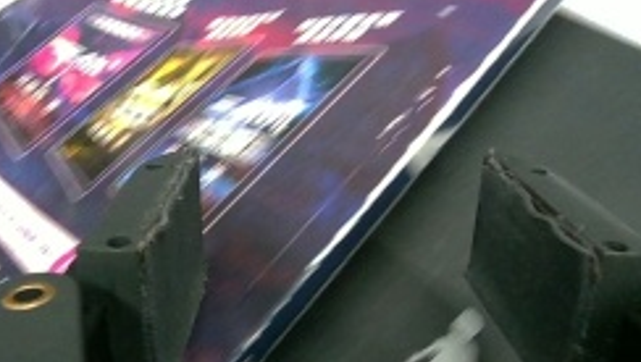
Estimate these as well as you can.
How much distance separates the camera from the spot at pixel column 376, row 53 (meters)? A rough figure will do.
0.16 meters.
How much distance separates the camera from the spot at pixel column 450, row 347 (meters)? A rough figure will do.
0.15 meters.
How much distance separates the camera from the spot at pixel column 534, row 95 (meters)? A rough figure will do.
0.20 meters.
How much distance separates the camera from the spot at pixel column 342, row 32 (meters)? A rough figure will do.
0.17 meters.
